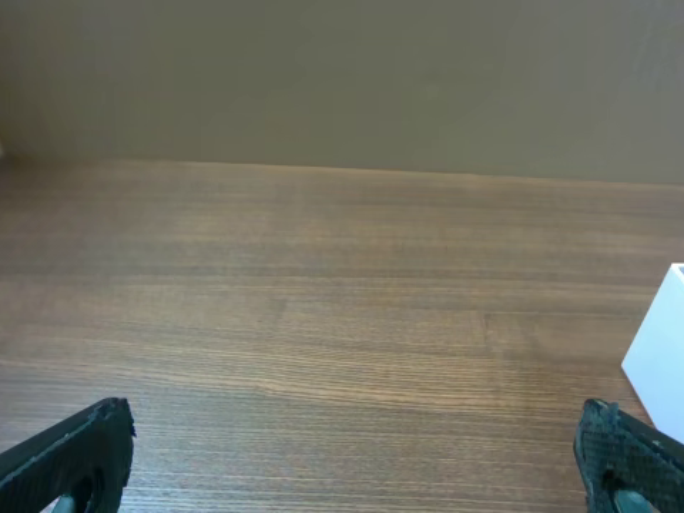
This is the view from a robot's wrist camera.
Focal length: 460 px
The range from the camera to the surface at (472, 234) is 48.1 centimetres.
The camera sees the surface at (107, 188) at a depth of 57.4 centimetres.
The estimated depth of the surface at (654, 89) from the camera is 52.5 centimetres.
